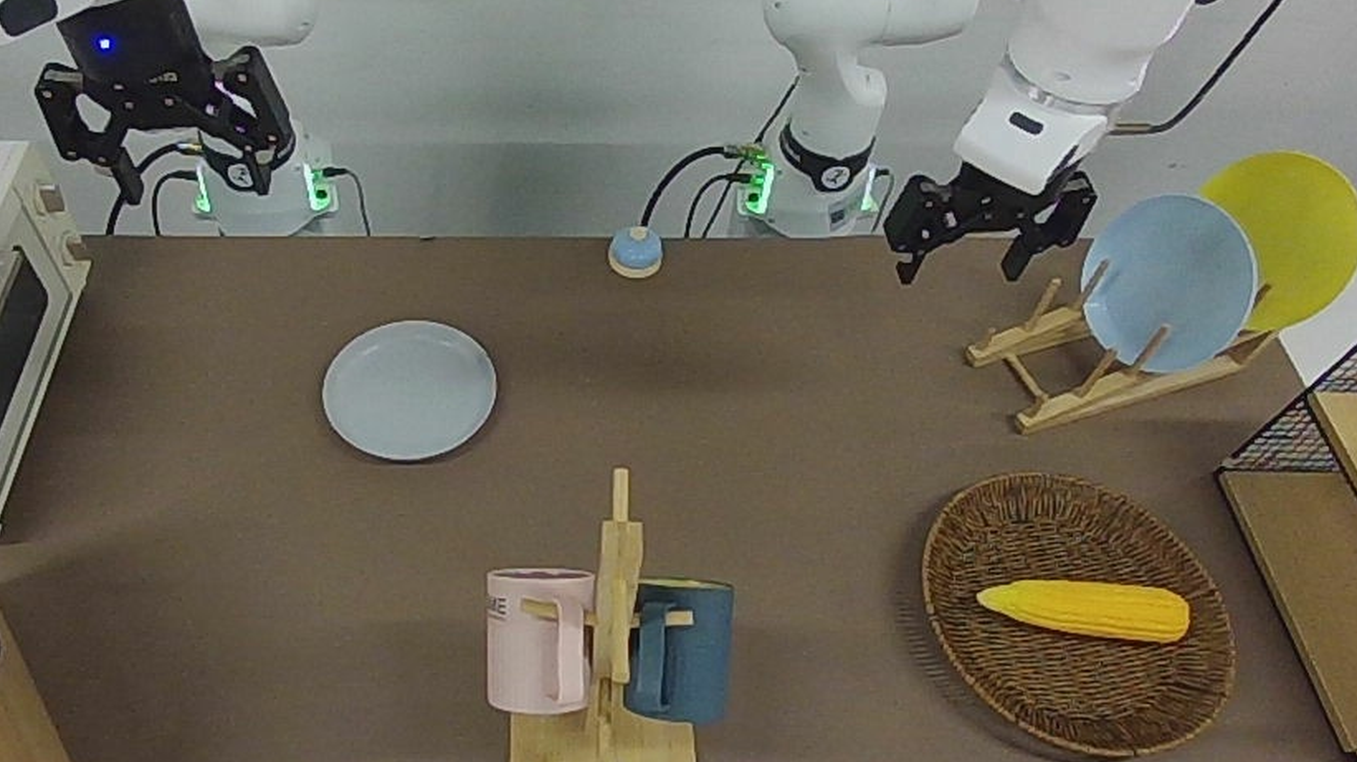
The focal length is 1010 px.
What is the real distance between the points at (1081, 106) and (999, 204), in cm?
12.1
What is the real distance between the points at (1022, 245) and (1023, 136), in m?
0.194
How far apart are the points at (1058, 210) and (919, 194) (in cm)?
13.1
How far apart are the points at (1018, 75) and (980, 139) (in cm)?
5.1
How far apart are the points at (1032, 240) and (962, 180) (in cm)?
9.7
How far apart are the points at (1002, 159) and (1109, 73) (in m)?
0.078
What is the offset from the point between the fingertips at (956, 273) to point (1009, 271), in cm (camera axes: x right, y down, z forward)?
4.3, -0.1, -0.4
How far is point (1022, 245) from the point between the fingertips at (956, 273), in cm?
5.4
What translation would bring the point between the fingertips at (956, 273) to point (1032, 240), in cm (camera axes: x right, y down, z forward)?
4.3, -2.0, -4.5
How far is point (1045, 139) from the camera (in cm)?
65.4
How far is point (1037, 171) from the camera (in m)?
0.652
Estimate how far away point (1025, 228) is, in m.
0.788
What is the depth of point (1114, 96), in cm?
65.2
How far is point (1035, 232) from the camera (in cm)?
79.2
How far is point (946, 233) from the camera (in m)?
0.787
